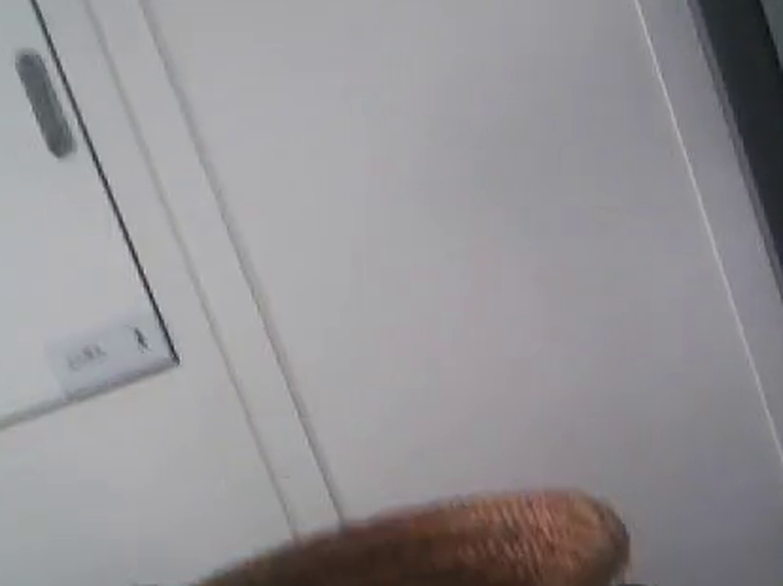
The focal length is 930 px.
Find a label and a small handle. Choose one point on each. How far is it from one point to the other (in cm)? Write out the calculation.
Label: at (104, 350), depth: about 122.4 cm
Small handle: at (44, 104), depth: about 116.6 cm
Offset across the image: about 30.6 cm
Depth offset = 122.4 - 116.6 = 5.8 cm
Distance = sqrt(offset across the image^2 + depth offset^2) = sqrt(30.6^2 + 5.8^2) = 31.1 cm
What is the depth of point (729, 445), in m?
1.163
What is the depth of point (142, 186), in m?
1.188
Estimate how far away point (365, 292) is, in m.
1.186
